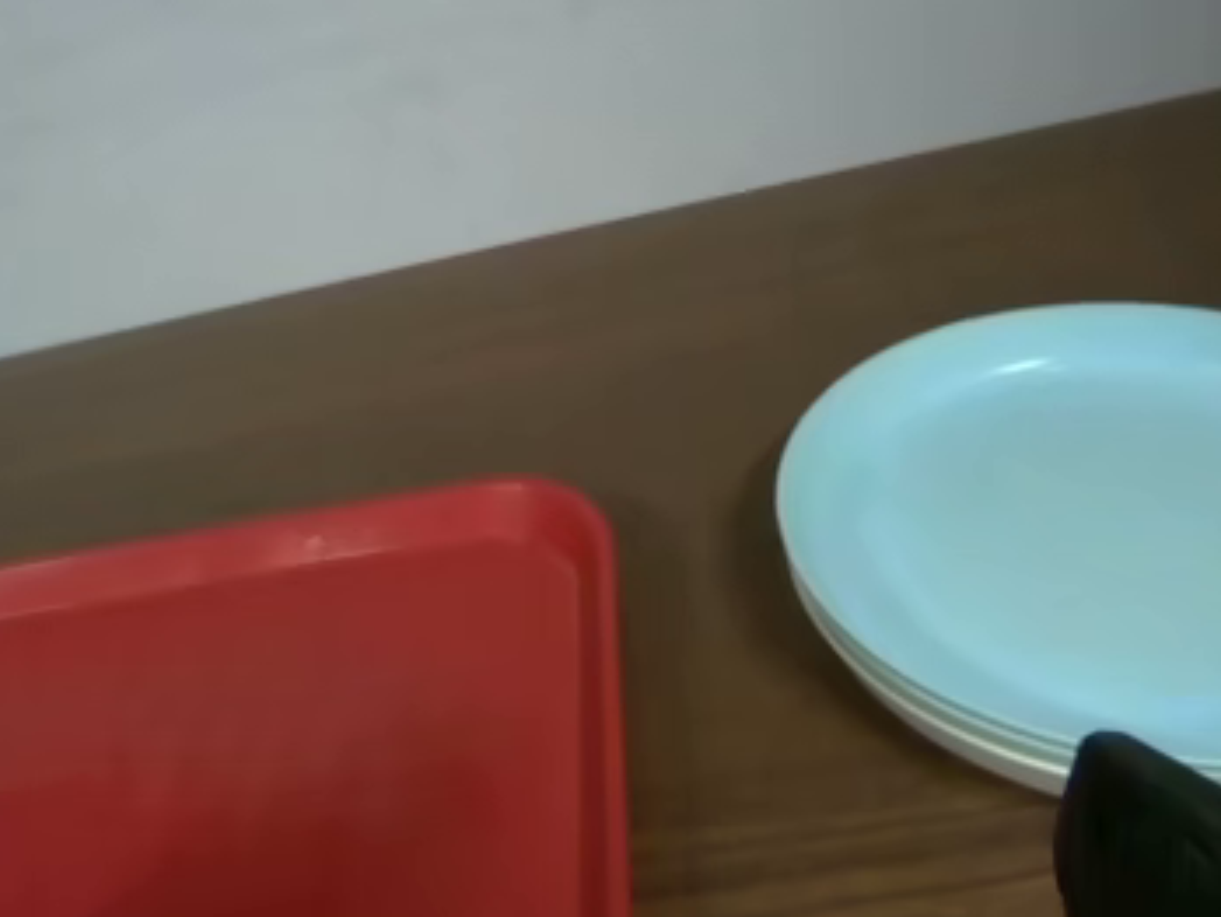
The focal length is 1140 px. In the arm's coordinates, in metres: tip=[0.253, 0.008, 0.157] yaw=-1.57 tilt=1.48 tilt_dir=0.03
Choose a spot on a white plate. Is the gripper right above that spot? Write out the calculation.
White plate: at (1156, 519)
Spot straight below the gripper: below the image
Gap right in the image ≈ 0.148 m
Gap up in the image ≈ 0.199 m
Image right, in the arm's axes = (cos(yaw), sin(yaw)) = (cos(-1.57), sin(-1.57)) = (0.001, -1.000)
Image up, in the arm's axes = (-sin(yaw), cos(yaw)) = (1.000, 0.001)
Move = gap right × image right + gap up × image up = 0.148 × (0.001, -1.000) + 0.199 × (1.000, 0.001) = (0.199, -0.148) m
Goal = tip + move = (0.253, 0.008) + (0.199, -0.148) = (0.452, -0.140) m
Length of the move = √(0.199² + (-0.148)²) = 0.248 m
Lined up (within 0.02 m)? 0.248 ≥ 0.02, so no
